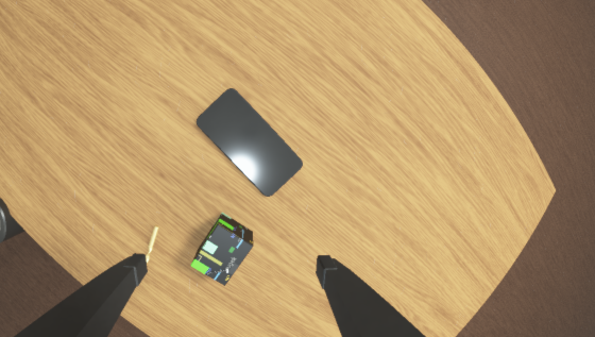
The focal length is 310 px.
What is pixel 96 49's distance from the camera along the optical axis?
36.5 centimetres

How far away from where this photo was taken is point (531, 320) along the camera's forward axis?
166.7 centimetres

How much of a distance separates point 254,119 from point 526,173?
1.757 feet

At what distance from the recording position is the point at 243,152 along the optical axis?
409 mm

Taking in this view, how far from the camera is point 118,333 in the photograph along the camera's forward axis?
1207 mm

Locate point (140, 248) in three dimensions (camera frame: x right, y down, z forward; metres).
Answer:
(-0.232, 0.119, 0.406)

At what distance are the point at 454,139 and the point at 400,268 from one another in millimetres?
229

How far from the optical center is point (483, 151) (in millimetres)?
481

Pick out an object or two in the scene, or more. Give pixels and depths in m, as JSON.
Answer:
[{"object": "phone", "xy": [249, 141], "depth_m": 0.408}, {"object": "box", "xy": [223, 249], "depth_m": 0.363}]

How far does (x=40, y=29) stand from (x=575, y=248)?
9.983 ft

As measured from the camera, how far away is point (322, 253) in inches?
17.73

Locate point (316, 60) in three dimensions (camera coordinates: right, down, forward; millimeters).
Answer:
(29, -153, 419)

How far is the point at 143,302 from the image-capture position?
1.360 feet

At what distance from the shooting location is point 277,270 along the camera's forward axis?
17.41 inches

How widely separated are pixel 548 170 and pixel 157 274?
2137 mm

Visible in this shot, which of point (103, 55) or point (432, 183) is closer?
point (103, 55)
